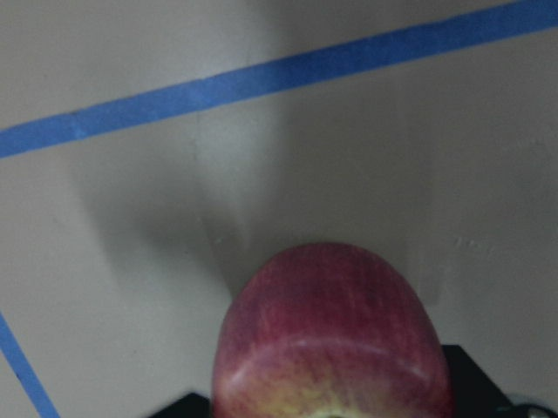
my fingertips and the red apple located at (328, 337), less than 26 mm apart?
No
